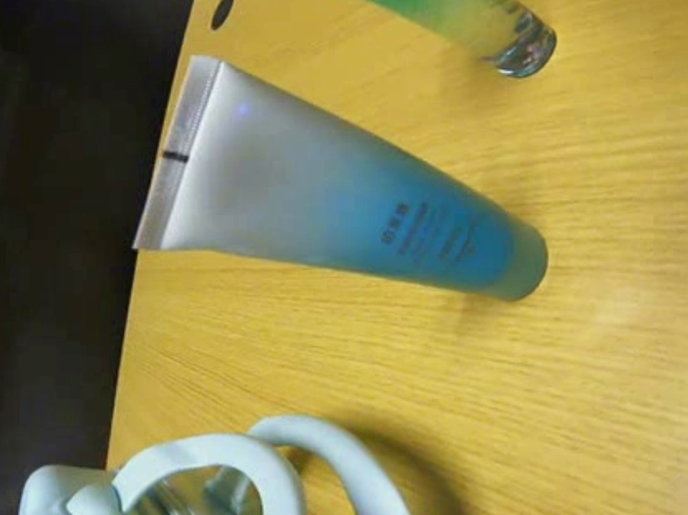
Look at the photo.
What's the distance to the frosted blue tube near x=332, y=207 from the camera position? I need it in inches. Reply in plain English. The distance between the camera and the frosted blue tube near x=332, y=207 comes out to 4.6 inches.
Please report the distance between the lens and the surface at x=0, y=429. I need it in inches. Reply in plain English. The camera is separated from the surface at x=0, y=429 by 18.2 inches.
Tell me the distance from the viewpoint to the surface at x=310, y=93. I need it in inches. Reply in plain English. The camera depth at the surface at x=310, y=93 is 13.1 inches.
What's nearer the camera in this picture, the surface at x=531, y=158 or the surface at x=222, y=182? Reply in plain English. For the surface at x=531, y=158 versus the surface at x=222, y=182, closer to the camera is the surface at x=222, y=182.
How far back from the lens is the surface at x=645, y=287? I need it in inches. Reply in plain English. The camera depth at the surface at x=645, y=287 is 5.7 inches.
